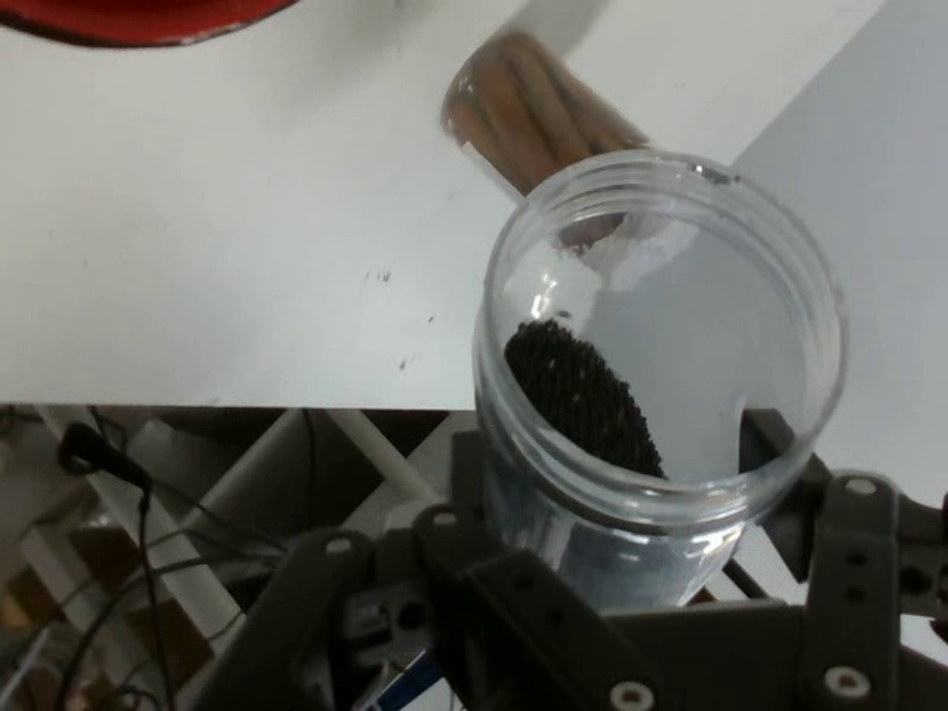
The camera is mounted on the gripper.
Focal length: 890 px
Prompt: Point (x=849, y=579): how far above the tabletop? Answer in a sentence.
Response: It's 23.4 centimetres up.

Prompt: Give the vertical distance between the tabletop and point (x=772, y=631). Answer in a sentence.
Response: It's 23.1 centimetres up.

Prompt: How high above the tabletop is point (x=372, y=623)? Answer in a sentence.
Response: It's 19.5 centimetres up.

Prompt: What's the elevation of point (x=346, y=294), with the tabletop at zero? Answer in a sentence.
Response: It's 0.0 centimetres up.

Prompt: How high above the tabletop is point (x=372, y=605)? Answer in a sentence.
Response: It's 19.3 centimetres up.

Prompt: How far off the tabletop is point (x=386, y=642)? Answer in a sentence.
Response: It's 19.8 centimetres up.

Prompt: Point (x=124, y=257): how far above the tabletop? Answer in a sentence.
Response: Its height is 0.0 centimetres.

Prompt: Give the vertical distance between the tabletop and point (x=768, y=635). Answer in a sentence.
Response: Its height is 23.1 centimetres.

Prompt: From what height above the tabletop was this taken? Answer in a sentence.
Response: It's 21.7 centimetres up.

